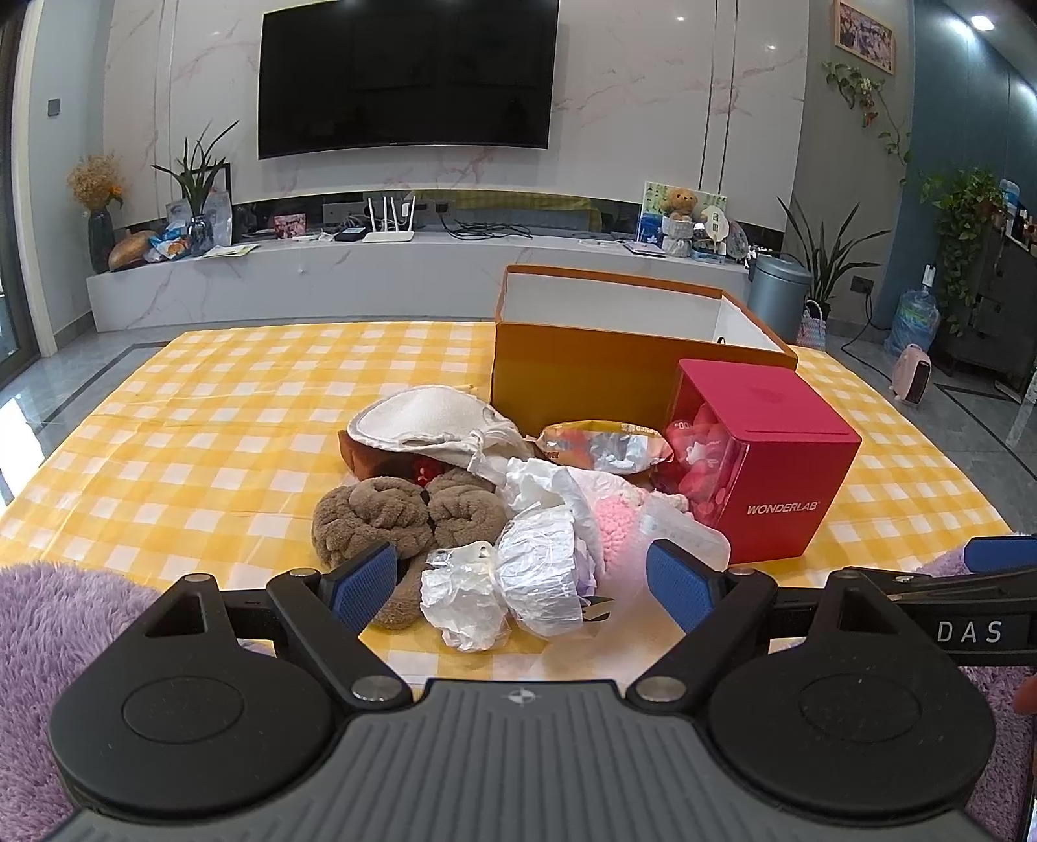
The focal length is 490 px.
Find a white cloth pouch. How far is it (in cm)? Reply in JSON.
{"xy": [427, 421], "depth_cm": 37.4}
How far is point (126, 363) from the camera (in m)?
1.44
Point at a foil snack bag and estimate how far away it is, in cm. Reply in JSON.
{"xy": [603, 444], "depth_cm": 39.9}
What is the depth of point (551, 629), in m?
0.25
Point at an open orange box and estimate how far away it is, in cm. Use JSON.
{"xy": [616, 383], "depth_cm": 42.6}
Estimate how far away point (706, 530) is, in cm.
27.4
